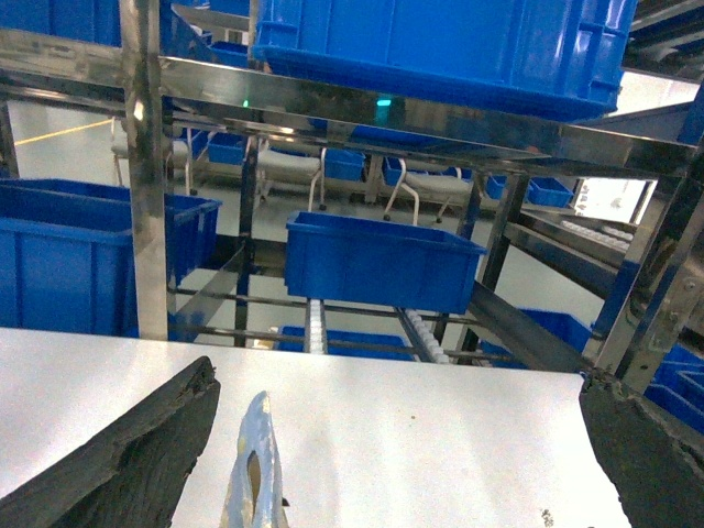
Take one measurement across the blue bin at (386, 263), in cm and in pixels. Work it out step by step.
True span ≈ 44.6 cm
Opposite edges: (287, 252), (474, 273)
Span in the image = √((474 − 287)² + (273 − 252)²) = 188 px
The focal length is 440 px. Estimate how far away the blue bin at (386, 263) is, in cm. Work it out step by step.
Distance from the camera = focal length × true span ÷ span in the image = 440 × 44.6 ÷ 188 = 104.4 cm
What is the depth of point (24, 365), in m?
0.509
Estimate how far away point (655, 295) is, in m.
0.642
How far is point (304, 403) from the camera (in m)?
0.523
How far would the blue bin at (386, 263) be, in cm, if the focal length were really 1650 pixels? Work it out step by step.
Distance from the camera = focal length × true span ÷ span in the image = 1650 × 44.6 ÷ 188 = 391.4 cm
